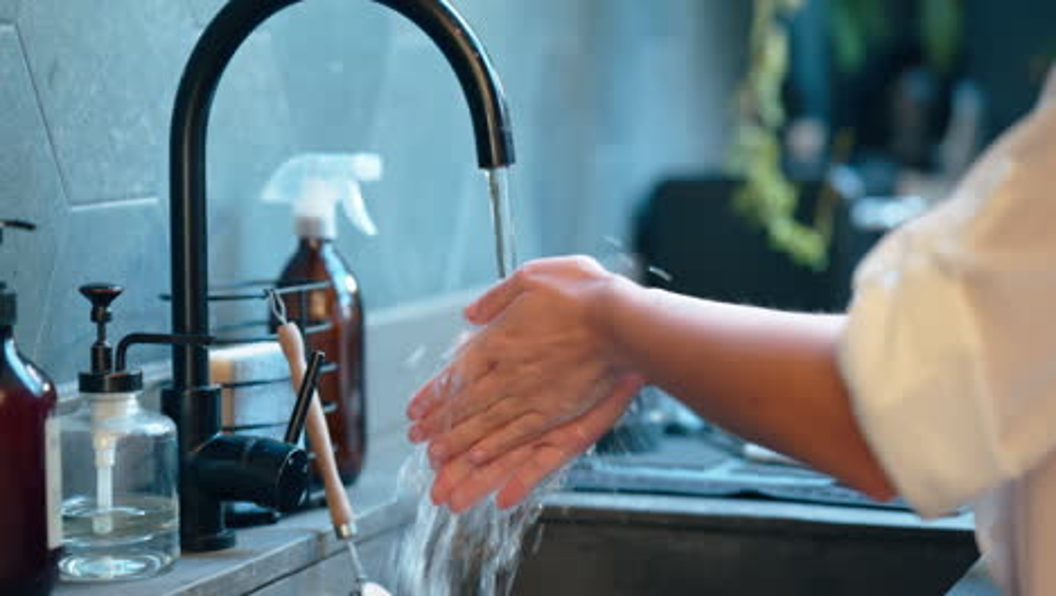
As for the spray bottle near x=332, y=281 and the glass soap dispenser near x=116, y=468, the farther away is the spray bottle.
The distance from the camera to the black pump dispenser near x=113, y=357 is 4.9 feet.
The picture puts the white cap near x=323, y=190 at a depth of 5.6 feet.
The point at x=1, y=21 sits 5.0 feet from the camera.
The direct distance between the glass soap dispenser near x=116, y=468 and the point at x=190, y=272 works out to 0.4 feet.
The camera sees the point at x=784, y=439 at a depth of 4.3 feet.
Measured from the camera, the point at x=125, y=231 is 5.4 feet away.
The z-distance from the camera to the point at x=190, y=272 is 5.0 feet.
